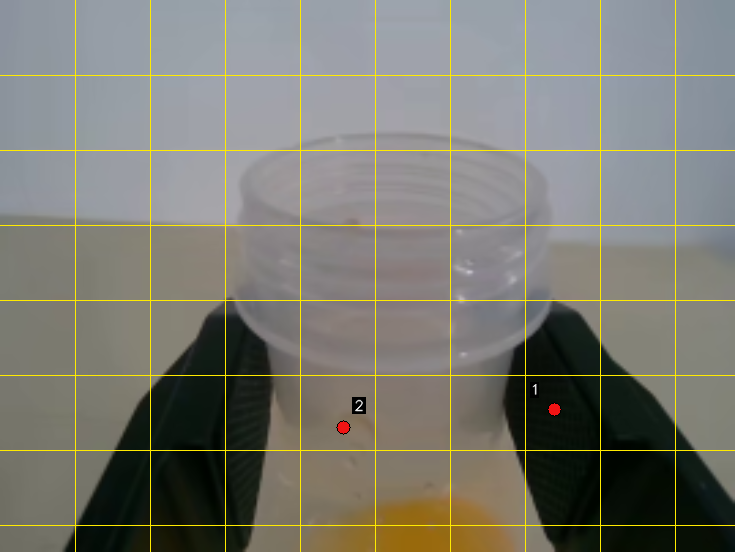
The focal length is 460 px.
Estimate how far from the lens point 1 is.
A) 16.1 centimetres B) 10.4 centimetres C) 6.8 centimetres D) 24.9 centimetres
C
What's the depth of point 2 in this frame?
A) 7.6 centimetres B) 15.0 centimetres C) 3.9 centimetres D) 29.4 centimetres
A
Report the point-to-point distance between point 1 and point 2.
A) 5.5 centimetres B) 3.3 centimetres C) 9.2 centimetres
B
